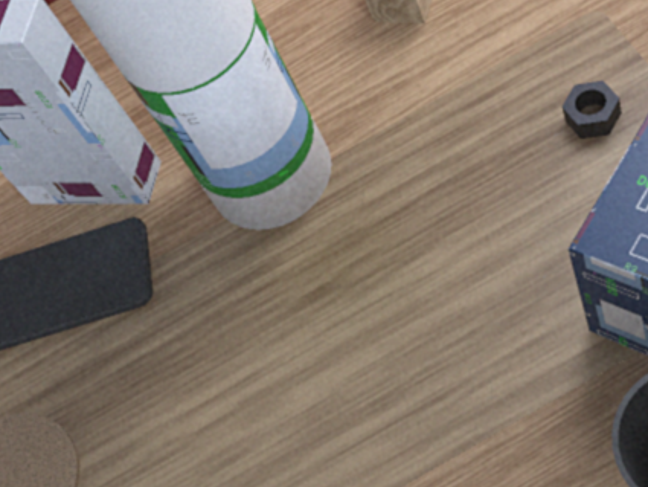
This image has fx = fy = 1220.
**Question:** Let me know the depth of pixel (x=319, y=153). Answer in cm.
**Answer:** 81.7

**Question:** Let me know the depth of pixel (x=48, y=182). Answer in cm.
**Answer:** 87.2

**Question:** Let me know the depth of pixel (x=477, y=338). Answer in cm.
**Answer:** 74.1

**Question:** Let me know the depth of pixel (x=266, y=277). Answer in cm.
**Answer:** 81.1

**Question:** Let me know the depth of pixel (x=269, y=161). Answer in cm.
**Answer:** 77.3

